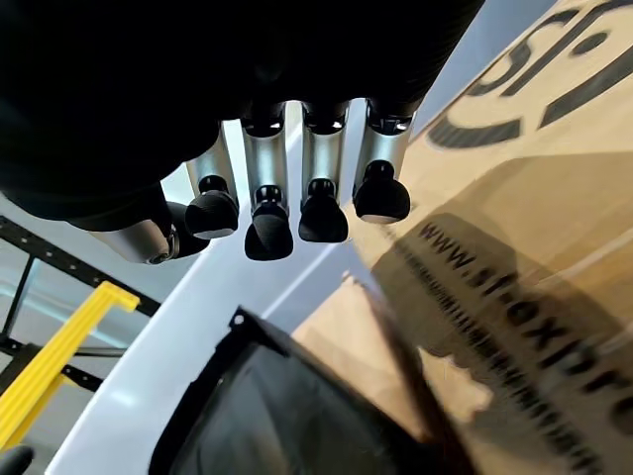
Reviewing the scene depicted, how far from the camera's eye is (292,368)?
6.13 inches

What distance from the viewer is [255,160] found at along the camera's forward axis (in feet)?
0.386

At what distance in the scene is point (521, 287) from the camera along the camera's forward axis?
0.090m

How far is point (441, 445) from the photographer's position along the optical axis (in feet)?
0.313

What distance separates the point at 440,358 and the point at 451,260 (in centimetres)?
3.7

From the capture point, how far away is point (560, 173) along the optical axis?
0.342 feet

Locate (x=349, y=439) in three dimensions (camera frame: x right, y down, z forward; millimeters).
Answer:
(12, 73, 110)

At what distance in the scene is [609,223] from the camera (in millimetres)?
82

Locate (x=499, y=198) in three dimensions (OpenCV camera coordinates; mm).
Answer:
(66, -14, 118)

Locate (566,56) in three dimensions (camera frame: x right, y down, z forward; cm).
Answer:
(11.0, -8.0, 14.6)

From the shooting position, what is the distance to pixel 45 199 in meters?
0.057

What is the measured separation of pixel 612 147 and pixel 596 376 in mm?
68

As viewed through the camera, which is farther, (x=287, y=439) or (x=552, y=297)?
(x=287, y=439)

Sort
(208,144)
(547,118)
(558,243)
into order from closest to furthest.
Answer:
(208,144)
(558,243)
(547,118)

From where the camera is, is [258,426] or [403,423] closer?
[403,423]

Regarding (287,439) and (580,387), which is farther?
(287,439)

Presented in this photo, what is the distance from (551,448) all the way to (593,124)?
0.329 ft

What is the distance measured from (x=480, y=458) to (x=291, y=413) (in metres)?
0.086

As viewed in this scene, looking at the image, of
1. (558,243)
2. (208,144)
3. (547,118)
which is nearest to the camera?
(208,144)

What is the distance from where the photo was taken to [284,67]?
0.192 ft

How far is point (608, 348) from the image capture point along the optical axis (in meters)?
0.068

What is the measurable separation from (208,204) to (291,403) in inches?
3.91

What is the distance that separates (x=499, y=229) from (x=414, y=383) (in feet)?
0.205
